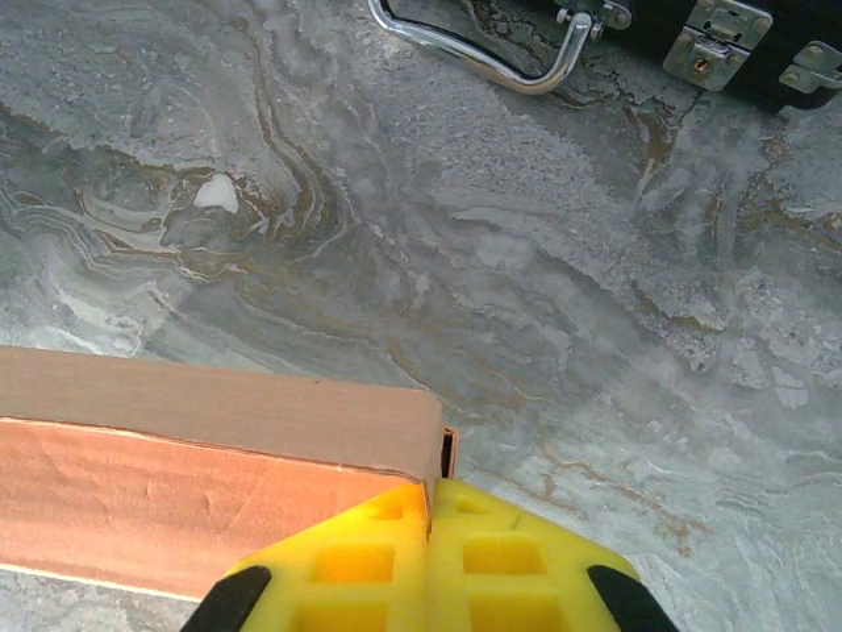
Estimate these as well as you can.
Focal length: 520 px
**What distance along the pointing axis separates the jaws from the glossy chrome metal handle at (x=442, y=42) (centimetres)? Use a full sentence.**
The along-axis distance from the fingertips to the glossy chrome metal handle at (x=442, y=42) works out to 19.4 cm.

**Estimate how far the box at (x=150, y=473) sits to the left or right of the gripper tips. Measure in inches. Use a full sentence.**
The lateral move that lines the hand up with the box at (x=150, y=473) is 2.3 in left.

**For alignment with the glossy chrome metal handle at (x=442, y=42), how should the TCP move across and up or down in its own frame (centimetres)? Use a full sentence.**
In gripper coordinates, pointing the fingers straight at the glossy chrome metal handle at (x=442, y=42) calls for a shift of 0.9 cm right and 8.5 cm up.

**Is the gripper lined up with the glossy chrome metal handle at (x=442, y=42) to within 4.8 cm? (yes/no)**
no

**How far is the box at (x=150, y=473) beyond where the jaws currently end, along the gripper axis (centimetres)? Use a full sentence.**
For the fingertips to be even with the box at (x=150, y=473), the arm must advance 1.3 cm.

